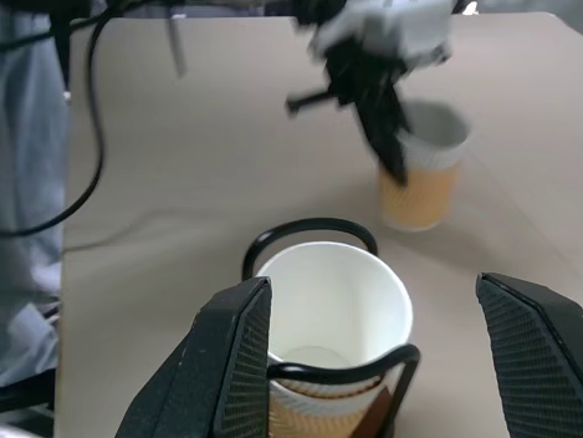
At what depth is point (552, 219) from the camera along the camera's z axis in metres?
0.438

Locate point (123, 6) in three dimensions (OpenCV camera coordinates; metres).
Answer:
(-0.103, -0.130, 0.307)

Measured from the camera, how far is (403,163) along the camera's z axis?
0.355 metres

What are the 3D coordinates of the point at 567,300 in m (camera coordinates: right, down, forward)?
(0.046, 0.014, 0.079)

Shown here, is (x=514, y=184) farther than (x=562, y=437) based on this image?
Yes

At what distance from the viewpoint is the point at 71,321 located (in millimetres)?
335

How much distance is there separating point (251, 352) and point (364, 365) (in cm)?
11.4

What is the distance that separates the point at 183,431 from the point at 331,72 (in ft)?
0.995

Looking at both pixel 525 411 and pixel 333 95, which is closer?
pixel 525 411

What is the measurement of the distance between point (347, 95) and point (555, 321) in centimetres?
28.4

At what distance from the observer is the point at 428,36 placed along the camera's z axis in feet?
0.914

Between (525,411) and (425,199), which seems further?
(425,199)

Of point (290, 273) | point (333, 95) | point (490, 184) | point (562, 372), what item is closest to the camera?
point (562, 372)

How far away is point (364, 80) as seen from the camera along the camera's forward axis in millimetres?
325

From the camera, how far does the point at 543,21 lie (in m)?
0.826

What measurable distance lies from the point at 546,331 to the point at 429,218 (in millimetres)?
337

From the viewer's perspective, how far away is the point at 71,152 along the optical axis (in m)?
0.465

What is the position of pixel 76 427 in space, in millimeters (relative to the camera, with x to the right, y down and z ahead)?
(-123, 120, 285)

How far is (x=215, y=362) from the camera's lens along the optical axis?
7.1cm

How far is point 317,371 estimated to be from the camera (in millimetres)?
184

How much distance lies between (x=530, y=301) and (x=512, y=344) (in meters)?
0.010

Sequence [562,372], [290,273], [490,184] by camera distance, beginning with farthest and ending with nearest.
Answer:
1. [490,184]
2. [290,273]
3. [562,372]
